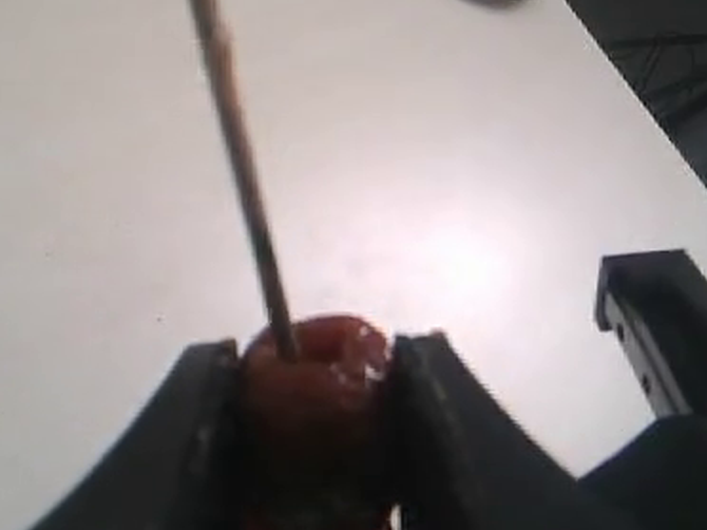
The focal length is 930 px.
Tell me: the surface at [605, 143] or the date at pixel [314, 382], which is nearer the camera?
date at pixel [314, 382]

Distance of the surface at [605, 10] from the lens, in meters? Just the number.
2.386

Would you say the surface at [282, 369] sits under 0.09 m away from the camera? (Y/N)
N

